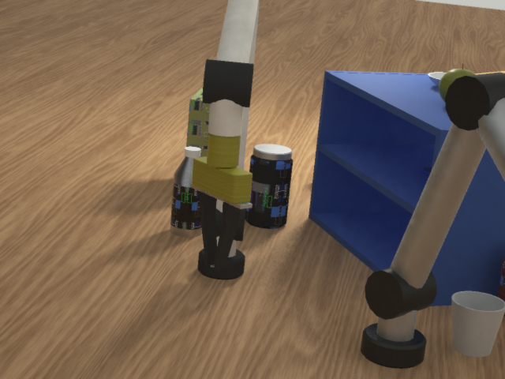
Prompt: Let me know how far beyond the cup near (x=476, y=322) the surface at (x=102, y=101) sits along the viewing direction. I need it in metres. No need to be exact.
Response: about 1.5 meters

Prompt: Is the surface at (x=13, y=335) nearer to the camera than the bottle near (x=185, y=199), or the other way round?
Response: the surface at (x=13, y=335)

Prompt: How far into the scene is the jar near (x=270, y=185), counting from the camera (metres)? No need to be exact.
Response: about 2.2 meters

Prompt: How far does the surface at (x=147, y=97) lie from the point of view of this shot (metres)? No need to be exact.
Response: about 3.3 meters

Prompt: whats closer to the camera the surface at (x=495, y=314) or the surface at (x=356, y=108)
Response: the surface at (x=495, y=314)

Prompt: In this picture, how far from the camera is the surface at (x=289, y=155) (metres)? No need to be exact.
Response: about 2.2 meters

